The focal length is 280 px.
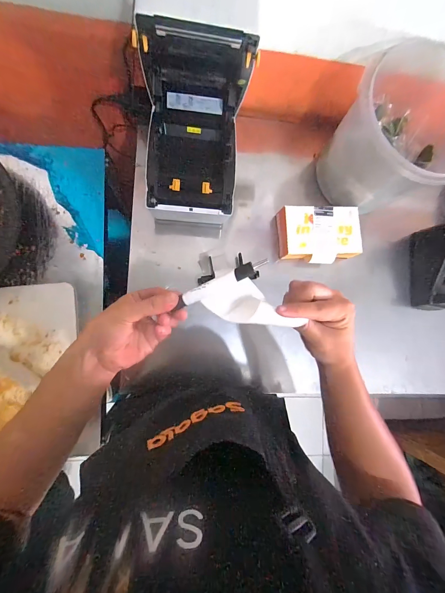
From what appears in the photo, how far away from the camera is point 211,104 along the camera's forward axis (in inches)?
22.43

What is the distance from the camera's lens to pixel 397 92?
1.914 feet

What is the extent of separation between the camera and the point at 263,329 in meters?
0.66

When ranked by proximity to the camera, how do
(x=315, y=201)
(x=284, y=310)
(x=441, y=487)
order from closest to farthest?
(x=284, y=310) < (x=315, y=201) < (x=441, y=487)

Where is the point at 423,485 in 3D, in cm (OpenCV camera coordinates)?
(82.2, 77.2, 112.5)

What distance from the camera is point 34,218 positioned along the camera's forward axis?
57.7 cm

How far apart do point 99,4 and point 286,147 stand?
44.3cm

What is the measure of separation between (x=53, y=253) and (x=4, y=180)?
15.5cm

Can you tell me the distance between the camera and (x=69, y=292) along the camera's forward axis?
57.0 centimetres

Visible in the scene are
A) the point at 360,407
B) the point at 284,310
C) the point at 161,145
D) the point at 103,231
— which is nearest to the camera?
the point at 284,310

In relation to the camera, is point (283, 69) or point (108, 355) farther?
point (283, 69)

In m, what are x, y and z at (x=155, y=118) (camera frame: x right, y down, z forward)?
(-0.133, -0.350, 0.542)

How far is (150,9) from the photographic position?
0.35 m

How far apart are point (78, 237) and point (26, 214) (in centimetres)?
10.6

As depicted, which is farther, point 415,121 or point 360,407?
point 415,121

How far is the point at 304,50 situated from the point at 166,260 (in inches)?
18.99

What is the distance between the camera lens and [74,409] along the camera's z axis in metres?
0.32

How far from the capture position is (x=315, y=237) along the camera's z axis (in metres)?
0.61

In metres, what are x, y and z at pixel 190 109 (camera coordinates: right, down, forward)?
(-0.067, -0.387, 0.570)

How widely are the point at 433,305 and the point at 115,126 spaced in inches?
35.10

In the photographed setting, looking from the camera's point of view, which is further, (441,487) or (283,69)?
(441,487)

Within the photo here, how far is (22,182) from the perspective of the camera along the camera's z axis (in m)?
0.57

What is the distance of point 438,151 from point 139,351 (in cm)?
69.8
